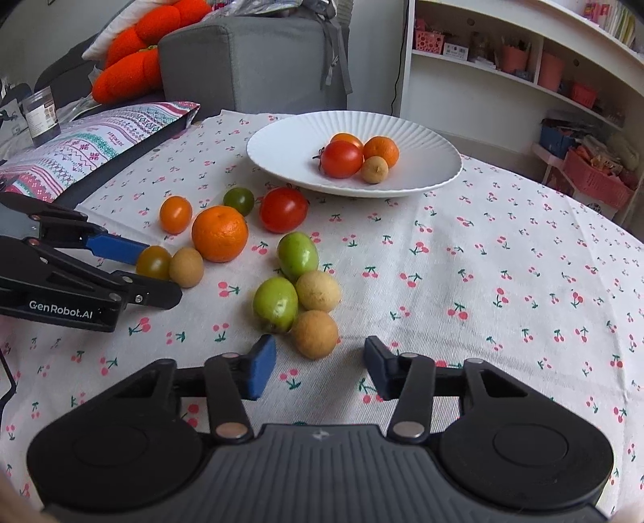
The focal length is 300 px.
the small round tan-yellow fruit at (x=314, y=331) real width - 2.3cm.
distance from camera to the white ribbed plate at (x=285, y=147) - 29.4cm.
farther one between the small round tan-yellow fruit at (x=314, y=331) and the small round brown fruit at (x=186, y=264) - The small round brown fruit.
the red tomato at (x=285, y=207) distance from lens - 22.1cm.
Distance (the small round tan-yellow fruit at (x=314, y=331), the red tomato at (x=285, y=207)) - 10.8cm.
